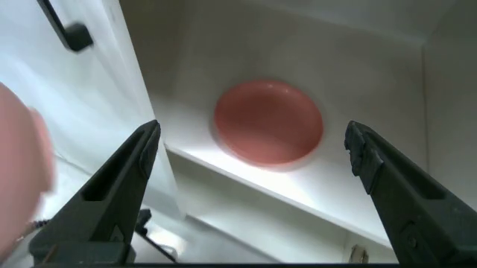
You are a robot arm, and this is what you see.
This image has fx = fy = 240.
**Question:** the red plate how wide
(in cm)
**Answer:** 15.8

